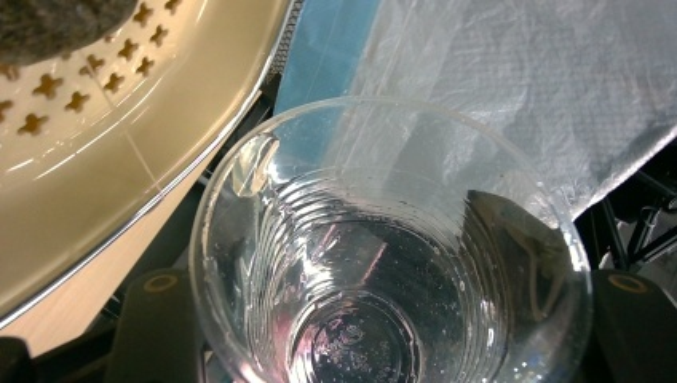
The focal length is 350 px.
Give me the range from the camera to the dish at (120, 152). Tell me briefly. It's 10.9 cm away.
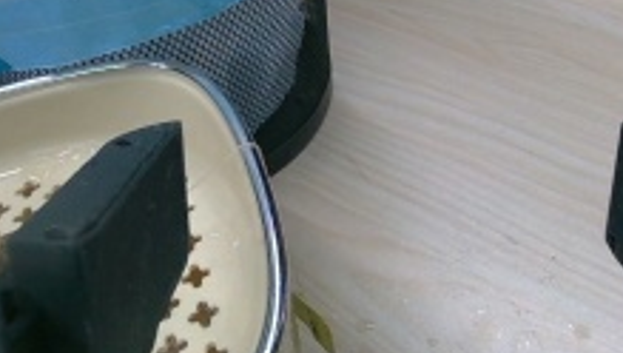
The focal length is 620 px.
Give me the range from the camera to the spot at (558, 52). Tell me briefly. It's 38.1 cm away.
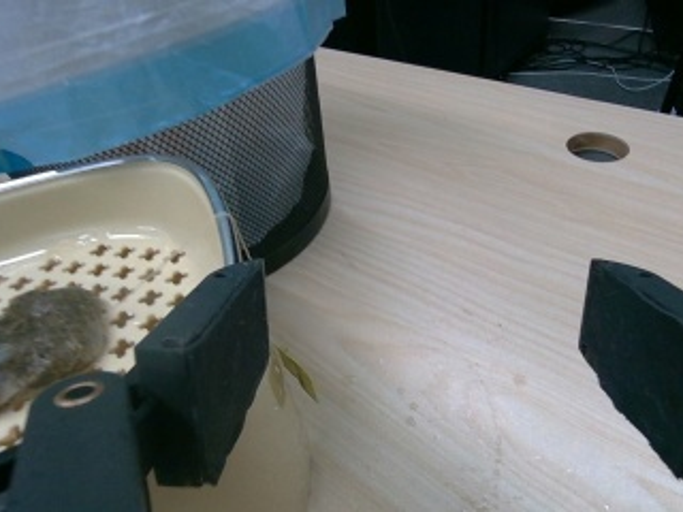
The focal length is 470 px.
Give me the range from the camera to the spot at (594, 485). Tell me briefly. It's 19.0 cm away.
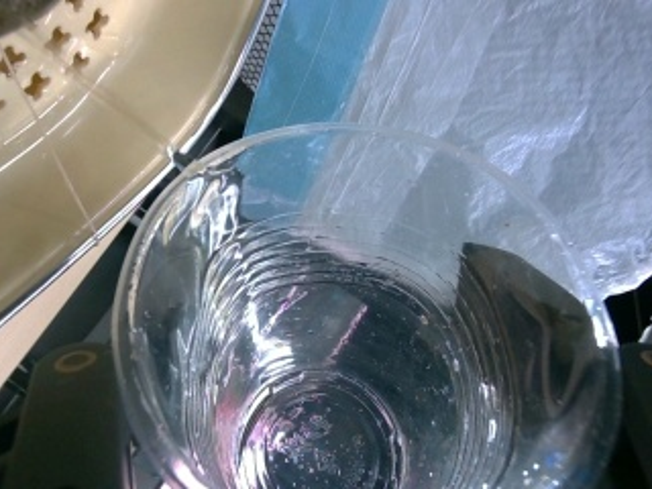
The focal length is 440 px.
Give me the range from the camera to the spot at (182, 125). Tell me briefly. It's 12.4 cm away.
